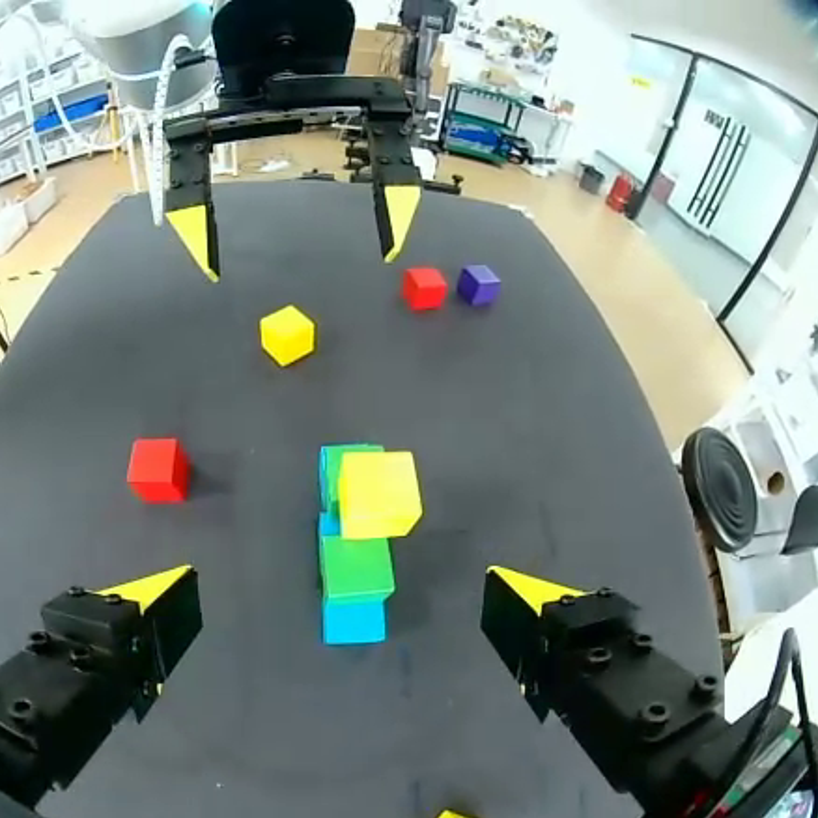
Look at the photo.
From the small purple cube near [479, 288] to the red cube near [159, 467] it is 32.3 cm.
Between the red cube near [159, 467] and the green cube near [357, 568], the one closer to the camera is the green cube.
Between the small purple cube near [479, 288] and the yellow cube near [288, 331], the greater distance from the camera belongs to the small purple cube.
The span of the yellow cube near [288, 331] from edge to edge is 4.4 cm.
